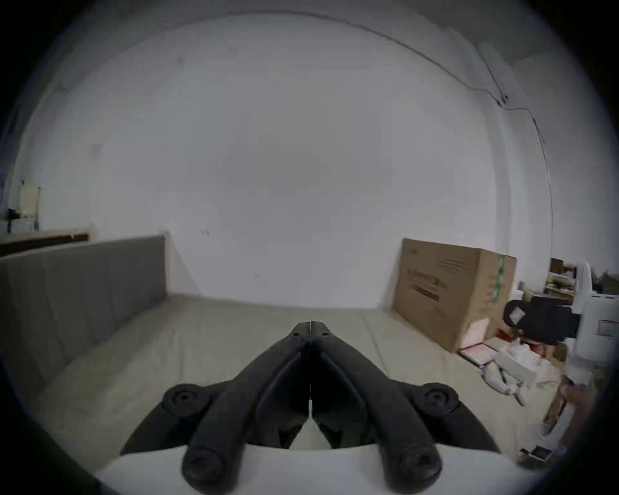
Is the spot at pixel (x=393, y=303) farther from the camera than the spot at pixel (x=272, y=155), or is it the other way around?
the spot at pixel (x=393, y=303)
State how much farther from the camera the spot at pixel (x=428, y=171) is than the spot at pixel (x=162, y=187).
0.242 metres
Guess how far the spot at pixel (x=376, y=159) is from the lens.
1.056 metres
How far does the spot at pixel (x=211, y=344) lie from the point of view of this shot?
0.569 metres
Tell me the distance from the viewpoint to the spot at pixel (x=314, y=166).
1.009 metres
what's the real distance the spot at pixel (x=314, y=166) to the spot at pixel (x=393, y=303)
1.058 metres
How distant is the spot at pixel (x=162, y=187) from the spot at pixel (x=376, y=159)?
1.396 metres
